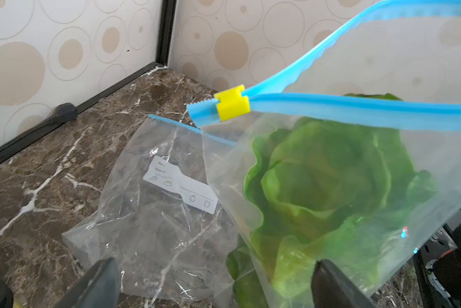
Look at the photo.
Do you know how far the fingertips are from the yellow zip slider @ (x=228, y=97)? No need to be exact. Answer: The yellow zip slider @ (x=228, y=97) is located 9 centimetres from the end effector's fingertips.
